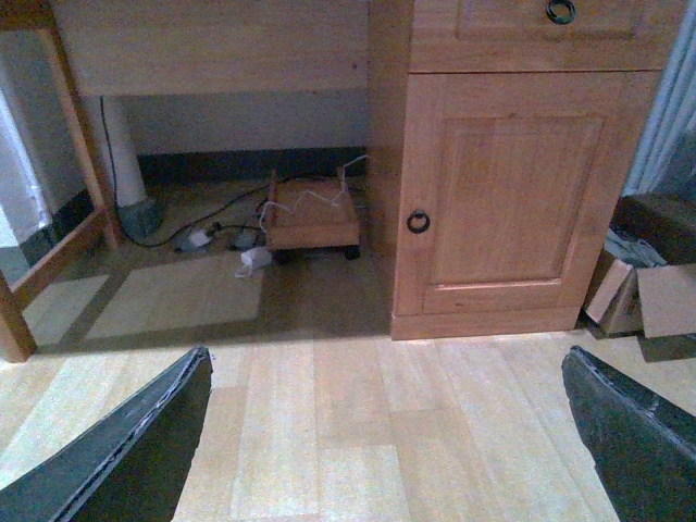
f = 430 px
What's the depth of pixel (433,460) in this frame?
approx. 0.687 m

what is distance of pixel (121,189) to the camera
approx. 1.335 m

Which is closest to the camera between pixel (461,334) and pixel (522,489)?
pixel (522,489)

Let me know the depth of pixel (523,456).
approx. 0.689 m

